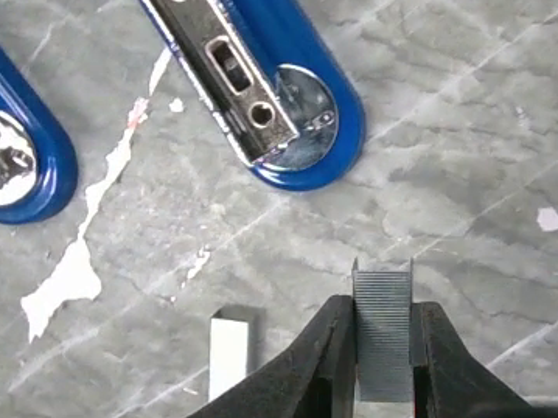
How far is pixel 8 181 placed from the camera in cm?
21.3

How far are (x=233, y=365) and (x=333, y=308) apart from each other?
0.273ft

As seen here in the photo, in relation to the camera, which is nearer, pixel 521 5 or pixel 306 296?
pixel 521 5

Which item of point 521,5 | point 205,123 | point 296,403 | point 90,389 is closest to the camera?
point 296,403

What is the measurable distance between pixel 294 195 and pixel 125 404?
9.2 cm

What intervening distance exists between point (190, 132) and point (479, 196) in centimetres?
8.6

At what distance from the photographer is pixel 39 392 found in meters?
0.238

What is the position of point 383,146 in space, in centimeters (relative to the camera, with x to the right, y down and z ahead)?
(3.0, -1.8, 19.1)

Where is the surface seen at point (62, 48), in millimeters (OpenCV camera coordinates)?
(-60, -46, 209)

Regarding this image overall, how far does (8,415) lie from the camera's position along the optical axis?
0.243 metres

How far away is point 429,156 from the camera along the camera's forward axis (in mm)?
188

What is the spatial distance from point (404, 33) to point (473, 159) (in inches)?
1.56

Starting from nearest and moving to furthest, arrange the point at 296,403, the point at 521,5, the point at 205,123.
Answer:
the point at 296,403 < the point at 521,5 < the point at 205,123

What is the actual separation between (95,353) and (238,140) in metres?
0.099

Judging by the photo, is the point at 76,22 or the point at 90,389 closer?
the point at 76,22

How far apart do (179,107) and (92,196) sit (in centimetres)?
3.9

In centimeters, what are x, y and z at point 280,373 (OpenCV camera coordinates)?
(0.1, 2.4, 10.1)

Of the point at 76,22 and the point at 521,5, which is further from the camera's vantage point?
the point at 76,22

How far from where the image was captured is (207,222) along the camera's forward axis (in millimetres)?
210

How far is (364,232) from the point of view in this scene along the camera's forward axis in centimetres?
19.8

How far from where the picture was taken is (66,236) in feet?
0.730

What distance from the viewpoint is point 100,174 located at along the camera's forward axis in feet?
0.706

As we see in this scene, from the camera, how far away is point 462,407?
8.1cm
